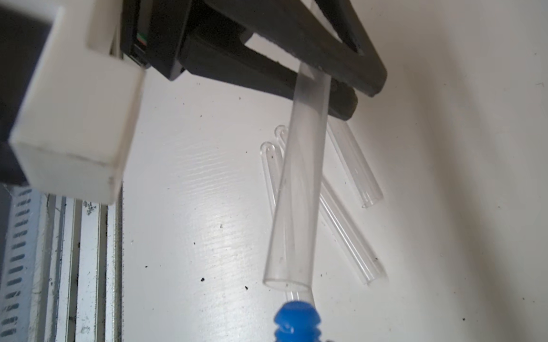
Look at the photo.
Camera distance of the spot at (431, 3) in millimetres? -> Depth: 306 mm.
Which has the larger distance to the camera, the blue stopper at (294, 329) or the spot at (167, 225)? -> The more distant is the spot at (167, 225).
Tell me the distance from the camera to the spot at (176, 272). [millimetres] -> Approximately 279 mm.
